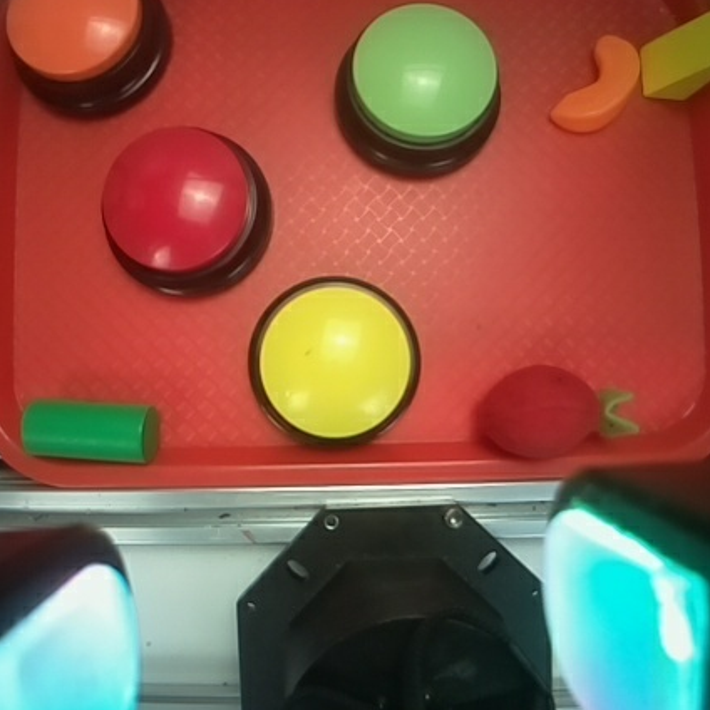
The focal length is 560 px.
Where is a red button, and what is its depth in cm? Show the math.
Location: (176, 188)
Endpoints: (102, 200), (250, 200)
Size in the image = 250 - 102 = 148 px
Real size ~ 7.1 cm
Depth = focal length * real size / size in the image = 560 * 7.1 / 148 = 26.9 cm
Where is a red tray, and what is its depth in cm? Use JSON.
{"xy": [585, 255], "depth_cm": 29.4}
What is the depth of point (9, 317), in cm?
28.7
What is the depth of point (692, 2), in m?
0.296
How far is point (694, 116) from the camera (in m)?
0.298
